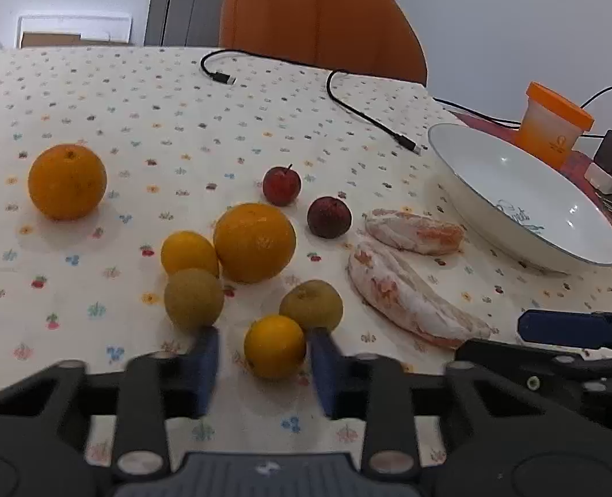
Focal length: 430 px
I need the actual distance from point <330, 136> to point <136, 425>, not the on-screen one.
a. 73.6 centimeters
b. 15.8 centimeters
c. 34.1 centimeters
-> c
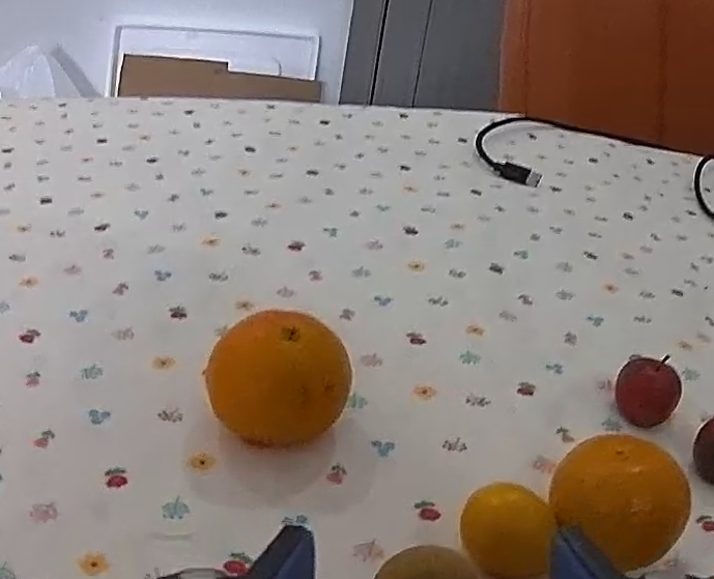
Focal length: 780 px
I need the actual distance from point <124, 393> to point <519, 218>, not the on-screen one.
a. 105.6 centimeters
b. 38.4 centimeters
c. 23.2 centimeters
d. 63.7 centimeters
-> c
